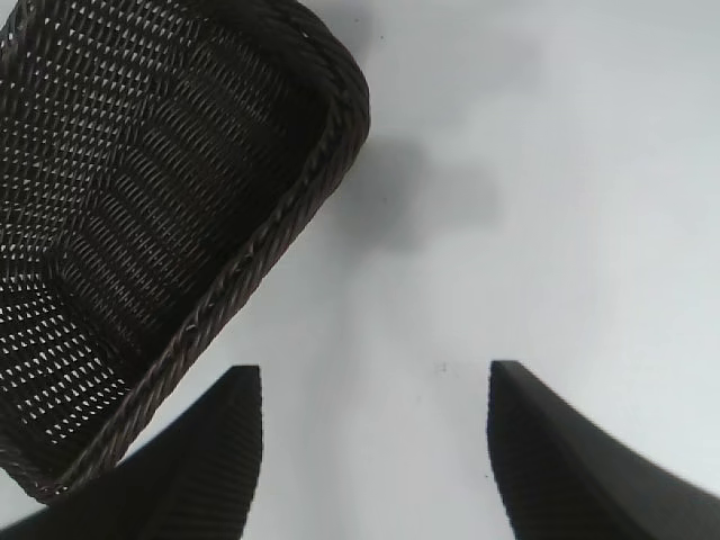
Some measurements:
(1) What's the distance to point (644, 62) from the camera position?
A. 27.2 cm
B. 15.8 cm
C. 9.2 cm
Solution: A. 27.2 cm
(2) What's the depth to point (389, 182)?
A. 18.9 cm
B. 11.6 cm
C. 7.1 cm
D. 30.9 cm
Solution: D. 30.9 cm
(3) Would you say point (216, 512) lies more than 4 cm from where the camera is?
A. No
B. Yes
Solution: B. Yes
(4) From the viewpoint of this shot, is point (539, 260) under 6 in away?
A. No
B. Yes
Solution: A. No
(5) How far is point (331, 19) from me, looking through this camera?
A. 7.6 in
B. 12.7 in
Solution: B. 12.7 in
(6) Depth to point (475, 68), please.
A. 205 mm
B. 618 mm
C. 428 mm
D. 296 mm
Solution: D. 296 mm
